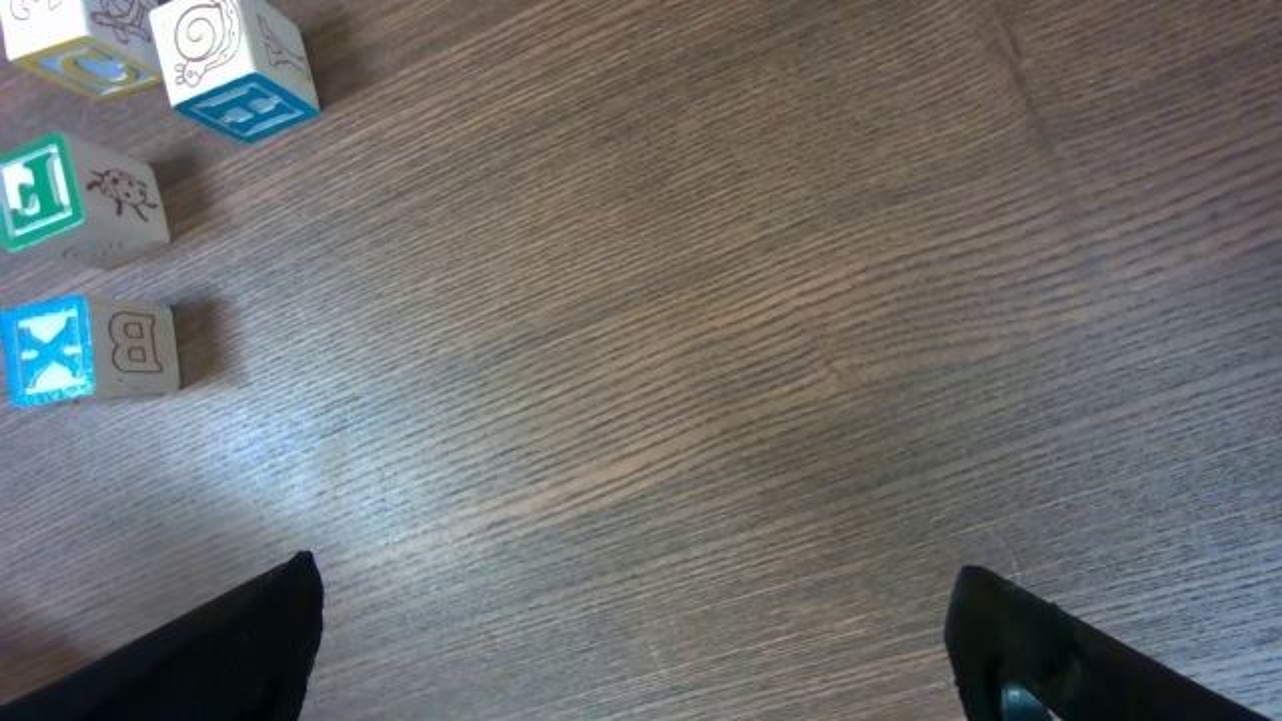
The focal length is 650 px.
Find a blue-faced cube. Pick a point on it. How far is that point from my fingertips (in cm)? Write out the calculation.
Where the fingertips would meet: pixel (633, 596), depth ≈ 9.5 cm
Blue-faced cube: pixel (229, 43), depth ≈ 18.7 cm
Ahead = object depth − fingertip depth = 18.7 − 9.5 = 9.2 cm
Right of the fingertips ≈ -11.8 cm
Down from the fingertips ≈ -12.6 cm
Total distance = √(ahead² + right² + down²) = √(9.2² + (-11.8)² + (-12.6)²) = 19.6 cm
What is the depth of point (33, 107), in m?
0.231
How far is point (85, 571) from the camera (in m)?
0.220
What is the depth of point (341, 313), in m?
0.210
